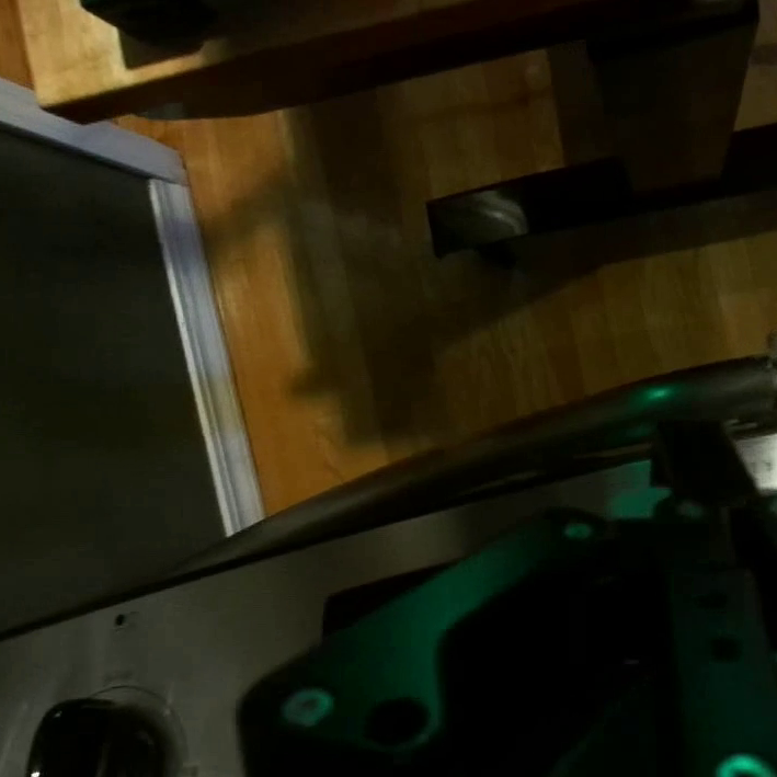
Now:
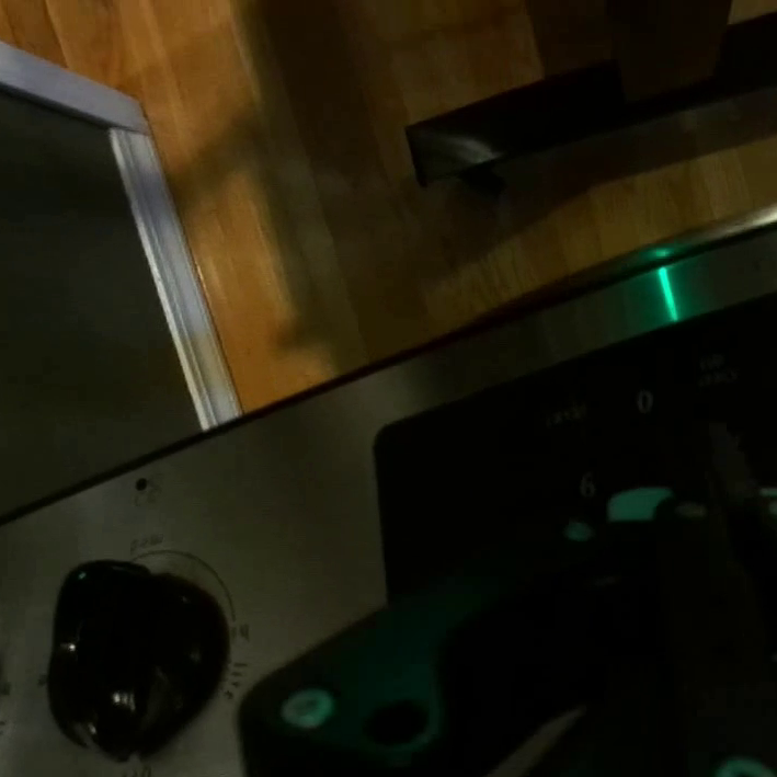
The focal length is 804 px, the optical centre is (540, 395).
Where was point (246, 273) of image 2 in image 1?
[265, 322]
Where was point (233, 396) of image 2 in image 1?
[244, 435]
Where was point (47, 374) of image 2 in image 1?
[67, 416]
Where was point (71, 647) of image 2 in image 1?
[37, 776]
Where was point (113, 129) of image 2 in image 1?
[152, 180]
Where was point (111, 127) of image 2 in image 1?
[150, 178]
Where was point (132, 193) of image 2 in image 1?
[164, 241]
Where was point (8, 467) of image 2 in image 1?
[20, 506]
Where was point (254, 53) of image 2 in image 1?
[292, 115]
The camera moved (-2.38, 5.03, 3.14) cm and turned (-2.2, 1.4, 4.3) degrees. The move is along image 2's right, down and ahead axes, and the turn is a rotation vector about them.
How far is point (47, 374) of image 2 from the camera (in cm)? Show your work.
Same point in image 1: (67, 416)
Lens distortion: small
Corrected for the turn = (67, 416) rotated by (2.2, -1.4, -4.3) degrees = (43, 422)
Disparity in y = 422 - 374 = 48 px
Pixels from centre = 422 - 395 = 27 px
Depth = (focal length * move down - pixels from centre * move ahead) / disparity = (804 * 5.03 - 27 * 3.14) / 48 = (4044.12 - 84.78) / 48 = 3959.34 / 48 = 82.5 cm
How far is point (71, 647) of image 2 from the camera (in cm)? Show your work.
Same point in image 1: (37, 776)
Lens distortion: small
Corrected for the turn = (37, 776) rotated by (2.2, -1.4, -4.3) degrees = (48, 781)
Disparity in y = 781 - 647 = 134 px
Pixels from centre = 781 - 395 = 386 px
Depth = (focal length * move down - pixels from centre * move ahead) / disparity = (804 * 5.03 - 386 * 3.14) / 134 = (4044.12 - 1212.04) / 134 = 2832.08 / 134 = 21.1 cm
